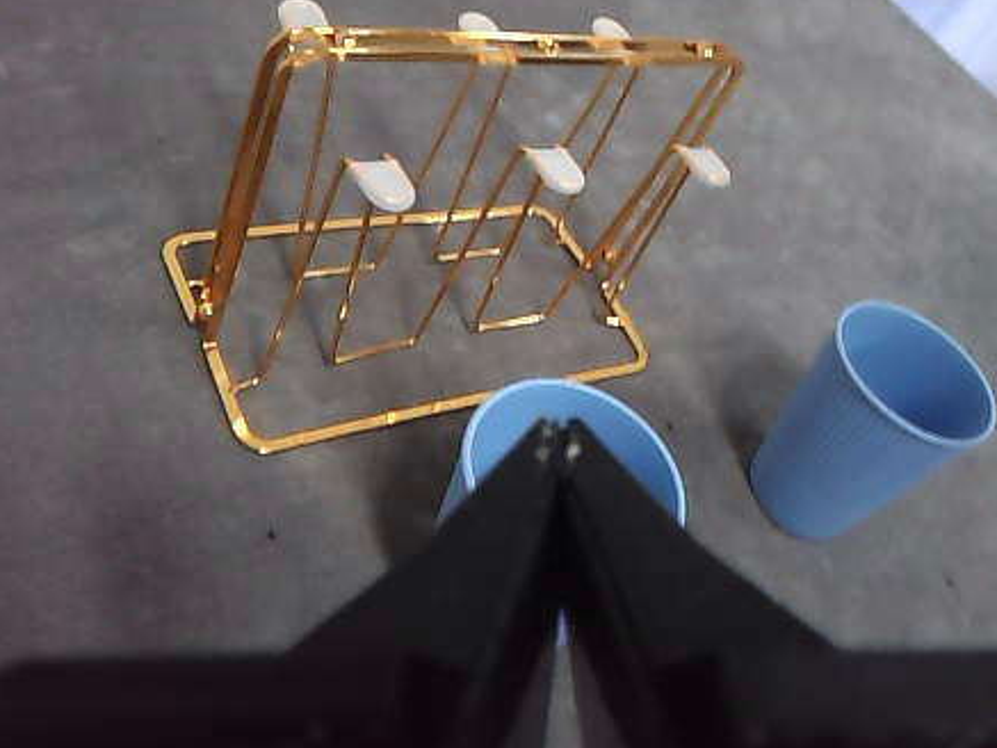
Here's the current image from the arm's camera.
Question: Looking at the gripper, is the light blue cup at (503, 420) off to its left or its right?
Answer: Left

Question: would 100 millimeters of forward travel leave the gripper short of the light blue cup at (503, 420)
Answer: Yep

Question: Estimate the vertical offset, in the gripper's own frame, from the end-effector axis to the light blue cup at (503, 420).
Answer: Down: 122 millimeters

